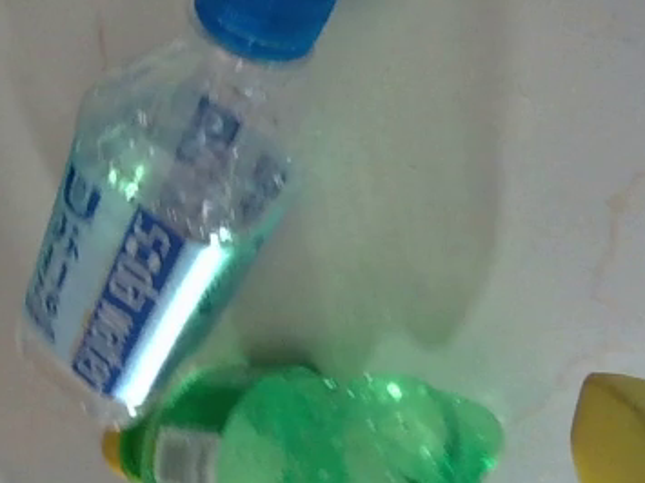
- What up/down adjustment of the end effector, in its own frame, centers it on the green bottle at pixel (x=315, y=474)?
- Down by 9.0 cm.
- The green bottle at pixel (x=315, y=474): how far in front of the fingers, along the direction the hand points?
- 6.2 cm.
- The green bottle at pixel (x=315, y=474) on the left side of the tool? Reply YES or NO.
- NO.
